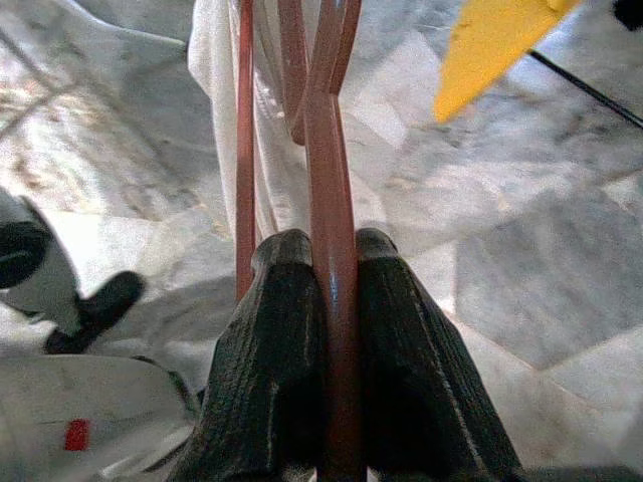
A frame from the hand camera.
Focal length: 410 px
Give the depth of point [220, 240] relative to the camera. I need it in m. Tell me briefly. The camera sees point [220, 240] at a depth of 0.806 m.
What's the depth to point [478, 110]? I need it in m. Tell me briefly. In this image, the depth of point [478, 110] is roughly 1.029 m.
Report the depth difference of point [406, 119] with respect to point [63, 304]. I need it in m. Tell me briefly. From the camera, point [406, 119] is more distant than point [63, 304] by 0.419 m.
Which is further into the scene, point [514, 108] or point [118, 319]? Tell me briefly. Of point [514, 108] and point [118, 319], the more distant from the viewpoint is point [514, 108].
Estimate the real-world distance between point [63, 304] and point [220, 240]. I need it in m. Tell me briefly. Point [220, 240] lies at a distance from point [63, 304] of about 0.300 m.
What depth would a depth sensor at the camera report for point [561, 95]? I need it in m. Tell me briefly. Point [561, 95] has a depth from the camera of 1.081 m.
